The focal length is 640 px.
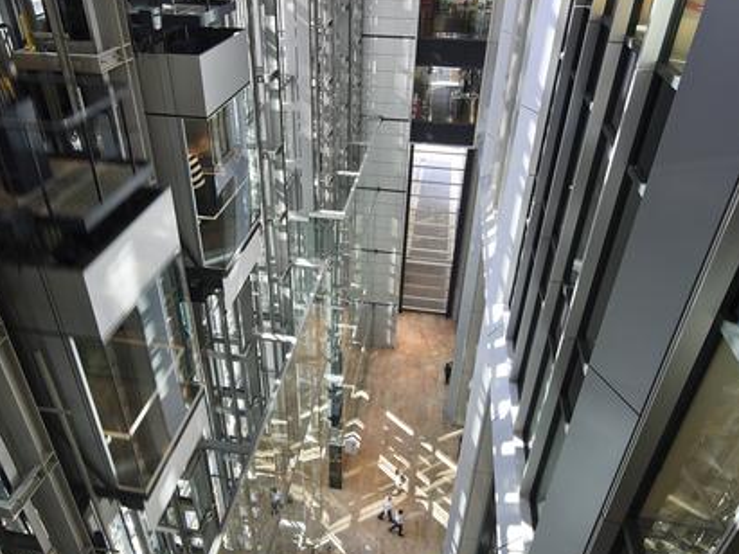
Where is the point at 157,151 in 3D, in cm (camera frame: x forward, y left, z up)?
(528, 179, 105)

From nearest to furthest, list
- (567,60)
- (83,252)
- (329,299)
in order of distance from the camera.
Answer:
(83,252)
(567,60)
(329,299)

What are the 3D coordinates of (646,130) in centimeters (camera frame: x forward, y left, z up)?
(559, -238, 127)

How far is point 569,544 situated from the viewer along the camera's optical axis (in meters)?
5.99

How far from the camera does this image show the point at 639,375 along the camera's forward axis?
15.3 feet

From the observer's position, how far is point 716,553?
374cm

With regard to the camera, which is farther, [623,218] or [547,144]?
[547,144]

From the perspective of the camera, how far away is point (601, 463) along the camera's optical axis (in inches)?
207

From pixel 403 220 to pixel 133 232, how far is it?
51.9 feet

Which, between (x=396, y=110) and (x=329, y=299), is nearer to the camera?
(x=329, y=299)

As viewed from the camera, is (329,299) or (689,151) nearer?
(689,151)

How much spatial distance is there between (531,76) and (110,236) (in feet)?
27.8

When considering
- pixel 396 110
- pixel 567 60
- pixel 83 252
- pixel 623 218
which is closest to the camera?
pixel 83 252

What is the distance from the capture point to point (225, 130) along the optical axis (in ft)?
20.0

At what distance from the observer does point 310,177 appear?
37.5ft

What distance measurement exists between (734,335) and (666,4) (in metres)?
2.87

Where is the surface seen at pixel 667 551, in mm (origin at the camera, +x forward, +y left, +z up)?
(4586, -2101, -1935)

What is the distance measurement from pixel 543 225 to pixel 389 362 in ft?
39.7

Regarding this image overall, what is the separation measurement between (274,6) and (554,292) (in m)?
5.15

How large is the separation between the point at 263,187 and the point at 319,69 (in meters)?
4.19

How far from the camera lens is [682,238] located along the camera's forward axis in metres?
4.12

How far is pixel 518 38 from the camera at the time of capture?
43.0 ft

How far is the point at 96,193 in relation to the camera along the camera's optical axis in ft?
13.8
